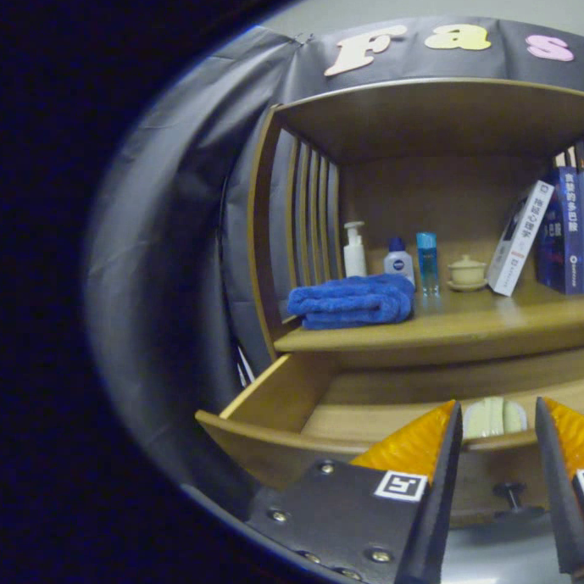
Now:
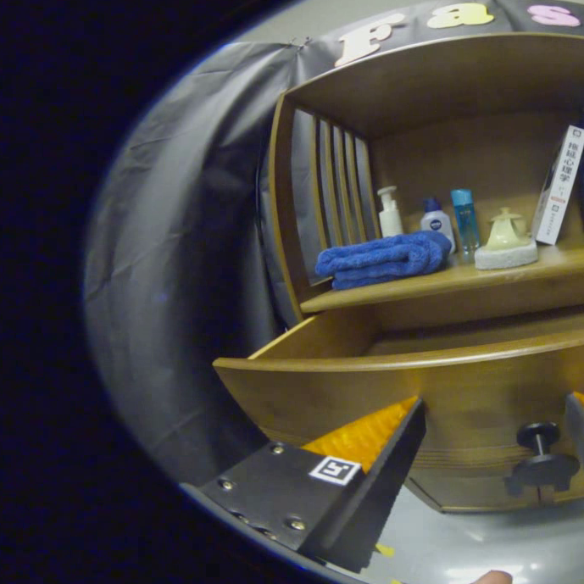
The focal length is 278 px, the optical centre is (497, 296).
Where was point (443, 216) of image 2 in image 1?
[406, 256]
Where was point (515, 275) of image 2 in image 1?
[480, 334]
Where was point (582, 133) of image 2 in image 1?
[549, 189]
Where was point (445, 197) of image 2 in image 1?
[409, 238]
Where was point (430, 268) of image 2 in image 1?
[399, 318]
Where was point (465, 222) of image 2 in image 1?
[427, 265]
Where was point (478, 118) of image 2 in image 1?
[451, 157]
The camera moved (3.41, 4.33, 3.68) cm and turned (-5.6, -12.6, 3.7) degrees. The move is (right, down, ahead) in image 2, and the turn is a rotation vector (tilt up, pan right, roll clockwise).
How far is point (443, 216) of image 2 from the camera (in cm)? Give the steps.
In image 1: (406, 256)
Lens distortion: too large to triangulate
Depth by eye ≈ 53.7 cm
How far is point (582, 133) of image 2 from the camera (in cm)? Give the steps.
In image 1: (549, 189)
Lens distortion: too large to triangulate
Depth by eye ≈ 38.9 cm
